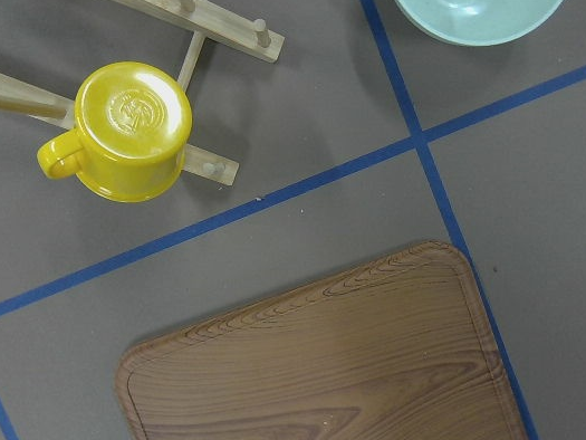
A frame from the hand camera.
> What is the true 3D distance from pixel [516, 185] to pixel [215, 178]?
0.238m.
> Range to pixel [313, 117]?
0.408m.
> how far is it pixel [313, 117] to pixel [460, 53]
0.126m.
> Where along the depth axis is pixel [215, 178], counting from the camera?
0.387m.
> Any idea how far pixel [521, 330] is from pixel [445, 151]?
0.161m.
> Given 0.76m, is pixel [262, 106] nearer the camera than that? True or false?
True.
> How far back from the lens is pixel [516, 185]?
0.410m.
